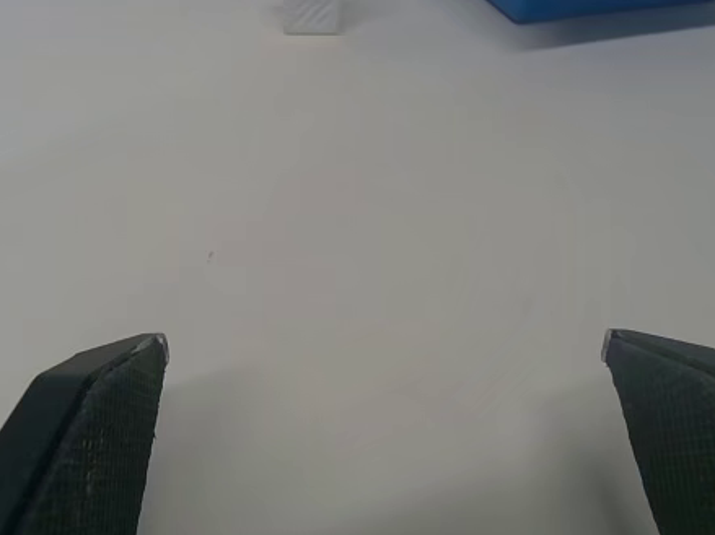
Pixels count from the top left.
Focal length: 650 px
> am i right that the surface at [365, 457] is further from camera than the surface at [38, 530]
yes
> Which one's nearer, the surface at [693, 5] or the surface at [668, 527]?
the surface at [668, 527]
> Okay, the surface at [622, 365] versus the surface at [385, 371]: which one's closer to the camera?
the surface at [622, 365]
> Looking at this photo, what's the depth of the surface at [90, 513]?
68 mm
